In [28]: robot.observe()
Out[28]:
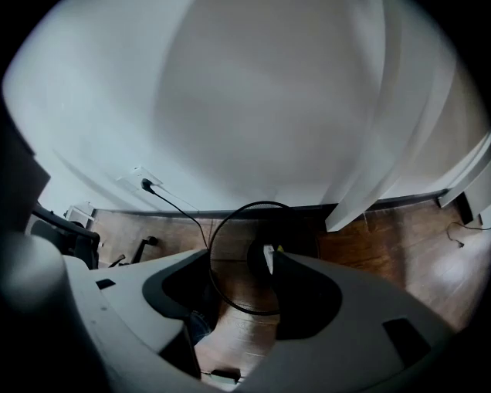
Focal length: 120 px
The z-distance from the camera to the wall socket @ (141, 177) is 30.8 cm.
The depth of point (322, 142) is 16.9 cm.
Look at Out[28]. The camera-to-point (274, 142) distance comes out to 18.5 cm.
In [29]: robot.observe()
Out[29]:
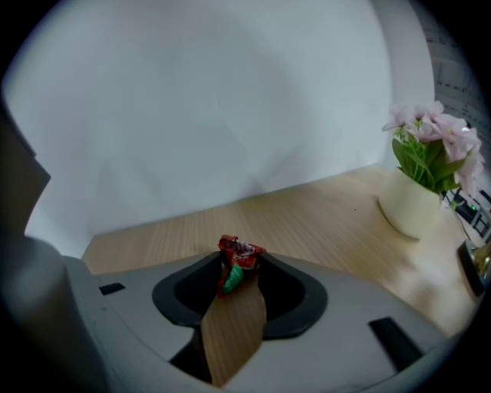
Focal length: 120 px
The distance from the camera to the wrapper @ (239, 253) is 10.0 cm.
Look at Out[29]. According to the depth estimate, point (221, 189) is 18.3 cm from the camera.
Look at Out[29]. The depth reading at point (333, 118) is 18.0 cm.
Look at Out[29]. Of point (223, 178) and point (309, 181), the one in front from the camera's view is point (223, 178).
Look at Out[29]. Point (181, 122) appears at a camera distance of 12.0 cm.
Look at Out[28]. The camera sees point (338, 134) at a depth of 14.7 cm.
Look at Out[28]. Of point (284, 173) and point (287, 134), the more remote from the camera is point (284, 173).
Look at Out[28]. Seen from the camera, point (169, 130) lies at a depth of 17.5 cm.
